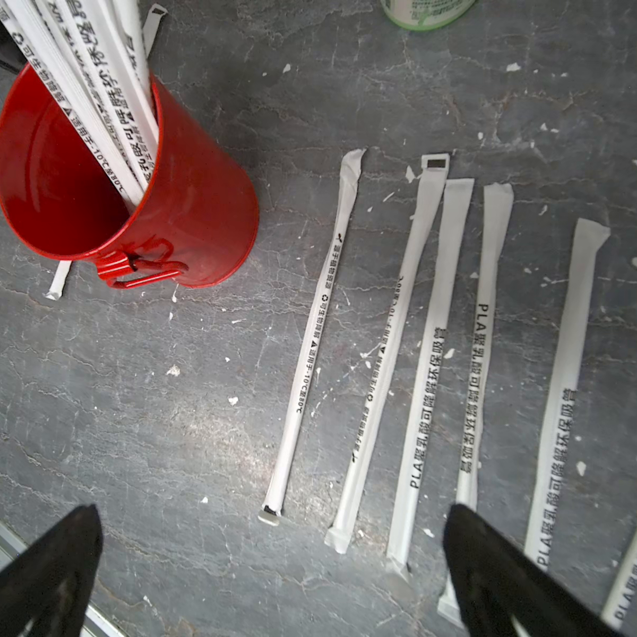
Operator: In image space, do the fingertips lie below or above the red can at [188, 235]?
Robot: Below.
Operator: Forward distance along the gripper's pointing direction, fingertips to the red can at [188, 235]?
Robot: 4.5 inches.
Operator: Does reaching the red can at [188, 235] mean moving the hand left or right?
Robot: Left.
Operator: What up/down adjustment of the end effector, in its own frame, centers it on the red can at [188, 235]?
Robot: Up 1.7 inches.
